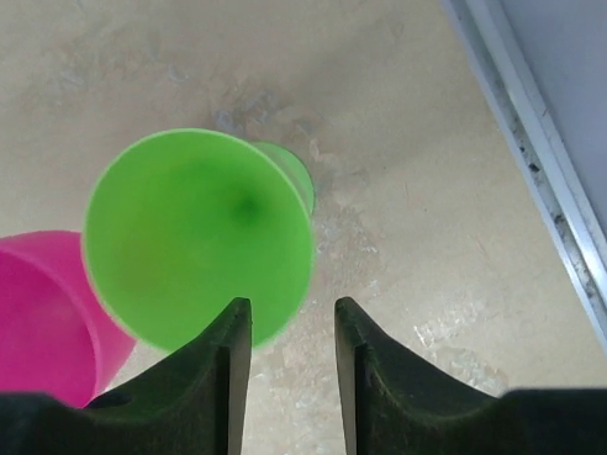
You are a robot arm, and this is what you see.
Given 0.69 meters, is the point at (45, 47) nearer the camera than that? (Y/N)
Y
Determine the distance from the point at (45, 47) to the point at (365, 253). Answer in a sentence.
The Euclidean distance from the point at (45, 47) to the point at (365, 253) measures 255 millimeters.
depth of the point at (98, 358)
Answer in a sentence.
Seen from the camera, the point at (98, 358) lies at a depth of 178 millimeters.
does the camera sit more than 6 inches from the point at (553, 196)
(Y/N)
Y
